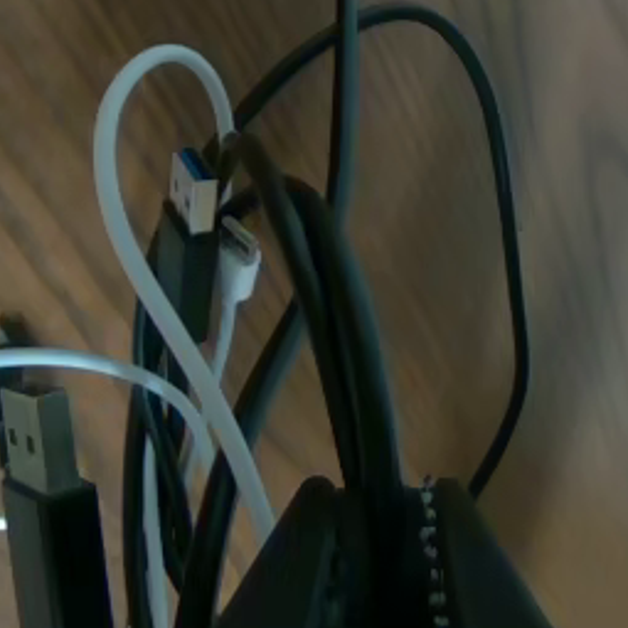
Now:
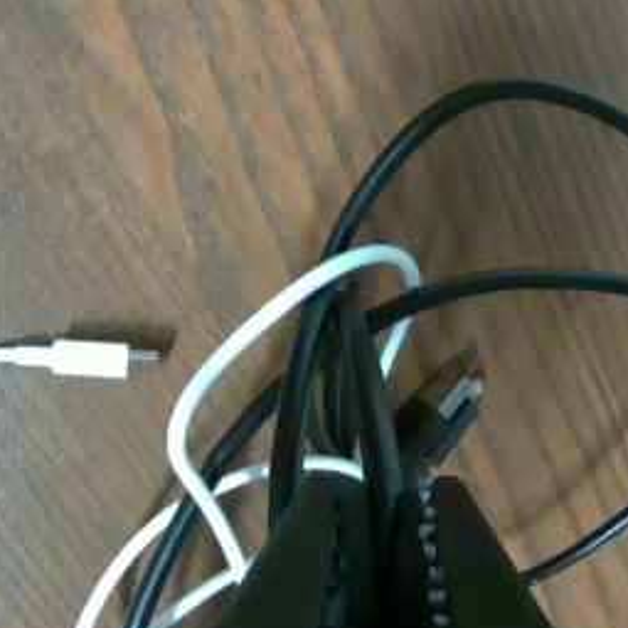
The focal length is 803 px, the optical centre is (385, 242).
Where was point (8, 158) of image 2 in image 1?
out of view
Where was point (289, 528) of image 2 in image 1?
on the gripper
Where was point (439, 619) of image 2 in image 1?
on the gripper
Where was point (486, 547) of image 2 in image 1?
on the gripper
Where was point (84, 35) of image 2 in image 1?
out of view
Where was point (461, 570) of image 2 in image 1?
on the gripper
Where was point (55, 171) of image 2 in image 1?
out of view
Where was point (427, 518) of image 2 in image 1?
on the gripper
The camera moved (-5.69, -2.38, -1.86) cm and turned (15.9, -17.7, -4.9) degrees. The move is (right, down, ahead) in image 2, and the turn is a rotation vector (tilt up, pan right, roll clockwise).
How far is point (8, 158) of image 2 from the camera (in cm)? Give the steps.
Match in image 1: out of view, so can't triangulate
Estimated depth ≈ 18.2 cm
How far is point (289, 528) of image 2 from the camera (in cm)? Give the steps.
Match in image 1: it moves with the camera, so can't triangulate
Estimated depth ≈ 7.8 cm
